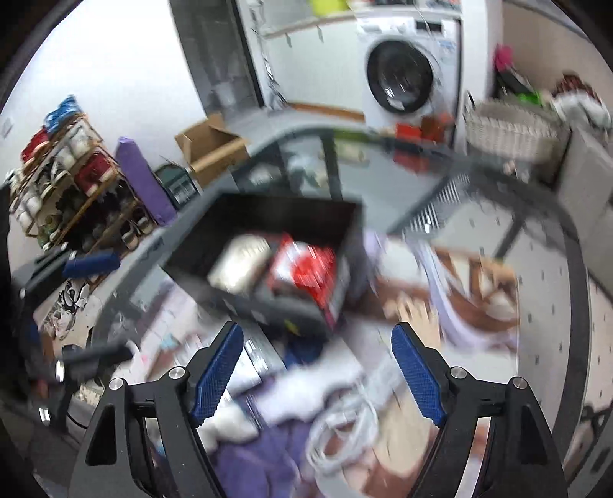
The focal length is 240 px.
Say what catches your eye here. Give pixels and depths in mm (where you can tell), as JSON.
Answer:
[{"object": "washing machine", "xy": [405, 72], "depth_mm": 883}, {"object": "black box", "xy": [269, 212], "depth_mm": 245}, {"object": "round glass table", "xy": [537, 237]}, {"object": "cardboard box", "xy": [213, 145], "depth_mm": 1201}, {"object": "red-and-white balloon-glue packet", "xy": [307, 269], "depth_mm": 218}, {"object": "shoe rack", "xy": [72, 172]}]

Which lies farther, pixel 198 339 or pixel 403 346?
pixel 198 339

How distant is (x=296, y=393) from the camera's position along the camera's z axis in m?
0.171

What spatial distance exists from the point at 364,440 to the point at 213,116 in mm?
1553

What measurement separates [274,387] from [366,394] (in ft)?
0.254

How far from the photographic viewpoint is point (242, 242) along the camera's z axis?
10.45 inches

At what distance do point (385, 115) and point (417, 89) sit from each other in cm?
29.7

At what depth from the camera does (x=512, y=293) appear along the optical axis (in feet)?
0.619

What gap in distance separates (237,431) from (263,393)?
0.142 ft

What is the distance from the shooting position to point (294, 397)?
171mm

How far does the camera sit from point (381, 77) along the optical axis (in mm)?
972

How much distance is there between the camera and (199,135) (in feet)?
3.660

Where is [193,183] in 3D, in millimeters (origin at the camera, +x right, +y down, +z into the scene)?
(-680, -450, 1104)

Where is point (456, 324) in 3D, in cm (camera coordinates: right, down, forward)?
(12.9, 5.5, 18.7)

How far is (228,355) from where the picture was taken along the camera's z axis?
3.59 inches

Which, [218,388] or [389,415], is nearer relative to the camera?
[218,388]

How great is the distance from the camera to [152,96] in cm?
81.0

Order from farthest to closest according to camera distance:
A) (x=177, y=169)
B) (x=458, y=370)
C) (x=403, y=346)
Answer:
(x=177, y=169) → (x=403, y=346) → (x=458, y=370)
